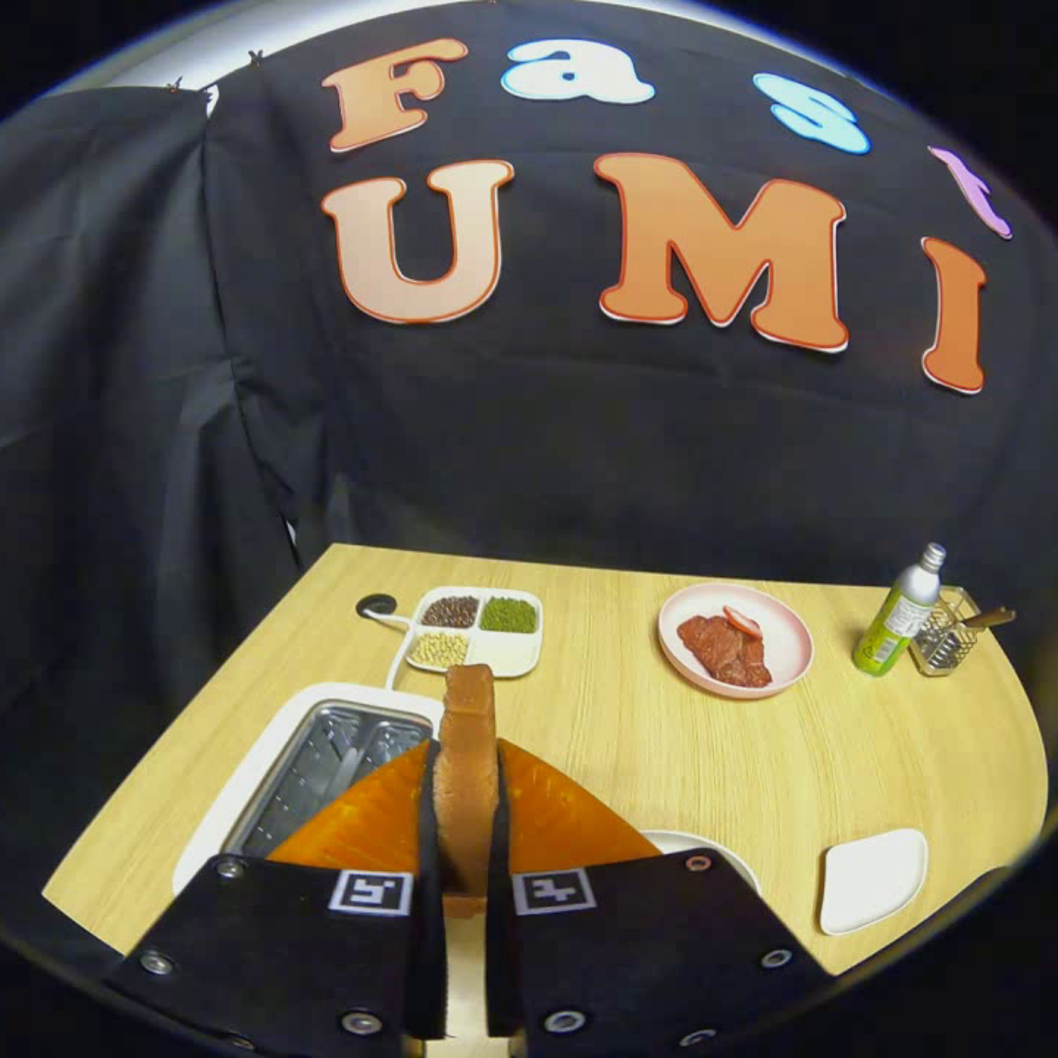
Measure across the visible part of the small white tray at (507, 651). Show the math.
Real size ≈ 15.3 cm
Opposite edges: (412, 626), (542, 636)
Size in the image = sqrt((542 - 412)^2 + (636 - 626)^2) = 130 px
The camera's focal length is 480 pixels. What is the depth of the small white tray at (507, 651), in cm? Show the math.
Distance from the camera = focal length * real size / size in the image = 480 * 15.3 / 130 = 56.5 cm
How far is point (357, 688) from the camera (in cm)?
29.2
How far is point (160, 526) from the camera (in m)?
0.748
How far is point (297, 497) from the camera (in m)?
0.946
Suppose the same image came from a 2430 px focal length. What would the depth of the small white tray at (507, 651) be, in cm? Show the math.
Distance from the camera = focal length * real size / size in the image = 2430 * 15.3 / 130 = 286.0 cm
